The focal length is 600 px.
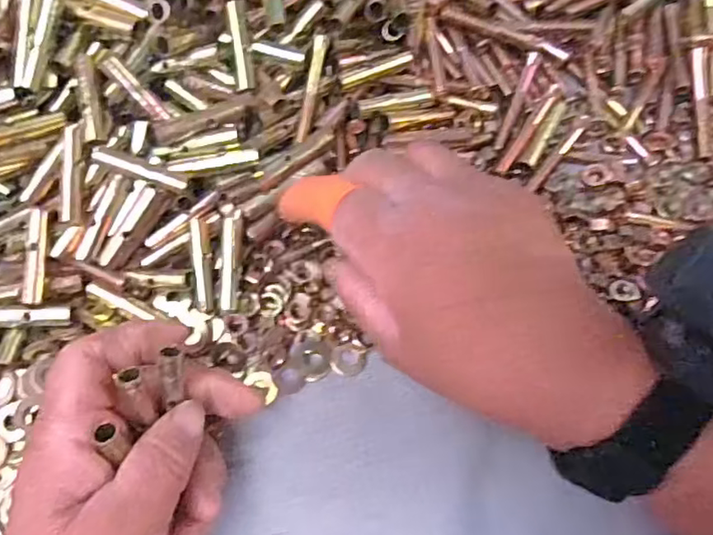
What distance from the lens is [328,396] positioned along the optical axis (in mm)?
281

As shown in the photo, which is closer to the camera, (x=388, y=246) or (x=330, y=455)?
(x=388, y=246)

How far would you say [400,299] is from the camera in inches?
9.13

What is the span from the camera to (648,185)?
0.323 metres

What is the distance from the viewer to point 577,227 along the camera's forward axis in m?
0.314

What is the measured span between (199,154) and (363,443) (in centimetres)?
15.2

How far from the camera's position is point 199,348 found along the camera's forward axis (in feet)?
0.902

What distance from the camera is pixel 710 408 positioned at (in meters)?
0.213

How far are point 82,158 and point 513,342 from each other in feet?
0.652

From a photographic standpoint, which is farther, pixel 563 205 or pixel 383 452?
pixel 563 205

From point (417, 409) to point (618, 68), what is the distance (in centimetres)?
21.3

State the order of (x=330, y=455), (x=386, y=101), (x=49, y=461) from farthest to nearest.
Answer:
(x=386, y=101) > (x=330, y=455) > (x=49, y=461)

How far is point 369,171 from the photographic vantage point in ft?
0.860

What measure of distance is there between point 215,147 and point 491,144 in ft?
0.473

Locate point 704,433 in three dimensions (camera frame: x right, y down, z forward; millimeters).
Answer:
(115, 55, 216)

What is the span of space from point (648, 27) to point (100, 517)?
358 mm

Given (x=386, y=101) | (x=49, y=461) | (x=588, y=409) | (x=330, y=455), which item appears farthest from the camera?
(x=386, y=101)

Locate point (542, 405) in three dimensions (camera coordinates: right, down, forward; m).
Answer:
(0.065, 0.049, 0.222)

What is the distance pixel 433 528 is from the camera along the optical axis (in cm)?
26.6

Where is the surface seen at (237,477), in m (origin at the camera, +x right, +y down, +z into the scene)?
(-0.052, 0.092, 0.261)

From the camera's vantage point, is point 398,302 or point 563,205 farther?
point 563,205

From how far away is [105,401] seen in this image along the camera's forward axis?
0.221 m

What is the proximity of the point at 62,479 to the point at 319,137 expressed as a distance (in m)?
0.184
